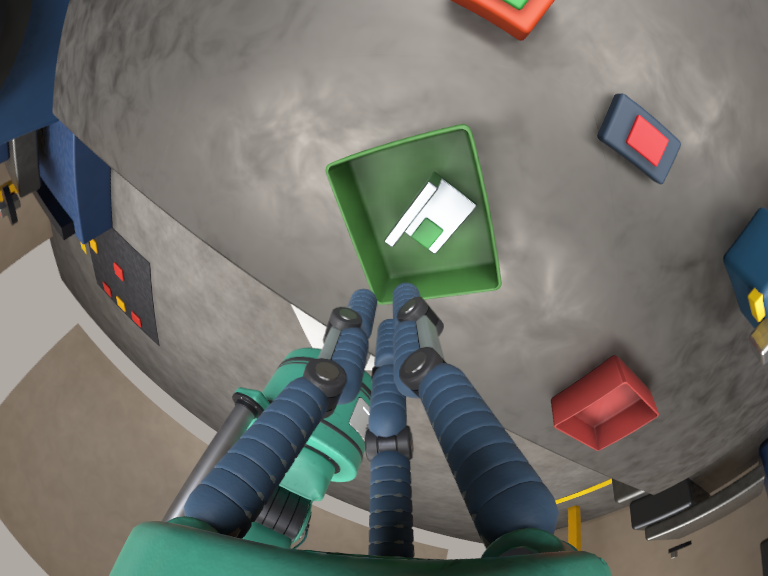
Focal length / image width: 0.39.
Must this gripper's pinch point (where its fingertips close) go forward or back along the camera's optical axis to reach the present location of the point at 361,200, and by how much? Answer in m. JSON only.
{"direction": "forward", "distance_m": 0.114}

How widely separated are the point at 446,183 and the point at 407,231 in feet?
0.20

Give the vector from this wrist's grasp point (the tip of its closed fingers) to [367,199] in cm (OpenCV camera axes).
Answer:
(-1.7, -10.3, 11.5)

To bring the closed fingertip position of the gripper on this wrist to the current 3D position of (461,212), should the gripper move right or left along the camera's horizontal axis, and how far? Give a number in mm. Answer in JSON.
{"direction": "right", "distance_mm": 69}

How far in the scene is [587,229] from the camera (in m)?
0.24

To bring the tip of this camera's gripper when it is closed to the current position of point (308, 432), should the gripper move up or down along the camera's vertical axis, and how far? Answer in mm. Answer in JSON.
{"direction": "down", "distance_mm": 25}

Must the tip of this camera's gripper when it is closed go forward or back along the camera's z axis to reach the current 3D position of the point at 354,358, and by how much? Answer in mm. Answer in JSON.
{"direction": "back", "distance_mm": 56}

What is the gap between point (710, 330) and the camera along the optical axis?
232 millimetres

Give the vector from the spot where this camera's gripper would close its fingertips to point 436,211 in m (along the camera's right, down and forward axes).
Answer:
(0.047, -0.087, 0.097)

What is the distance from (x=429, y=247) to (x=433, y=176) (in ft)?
0.24

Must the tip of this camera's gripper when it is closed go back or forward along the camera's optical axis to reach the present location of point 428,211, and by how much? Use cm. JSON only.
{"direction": "forward", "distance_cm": 9.9}

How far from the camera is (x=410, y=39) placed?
191mm

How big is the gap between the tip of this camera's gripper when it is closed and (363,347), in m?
0.05

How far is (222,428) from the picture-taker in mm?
522

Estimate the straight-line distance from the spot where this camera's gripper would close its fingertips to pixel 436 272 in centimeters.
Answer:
14.9

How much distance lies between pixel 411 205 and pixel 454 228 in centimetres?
6.1

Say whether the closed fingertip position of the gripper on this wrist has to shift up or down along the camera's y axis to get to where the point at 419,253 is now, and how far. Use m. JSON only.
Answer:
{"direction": "up", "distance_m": 0.052}

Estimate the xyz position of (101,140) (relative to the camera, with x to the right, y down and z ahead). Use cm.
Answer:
(-52.3, -27.3, 32.2)

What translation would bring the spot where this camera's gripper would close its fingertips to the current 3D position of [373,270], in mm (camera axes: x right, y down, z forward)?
(-11, -33, 120)

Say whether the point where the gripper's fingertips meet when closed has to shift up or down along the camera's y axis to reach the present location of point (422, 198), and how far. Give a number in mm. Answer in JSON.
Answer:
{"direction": "up", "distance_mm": 85}
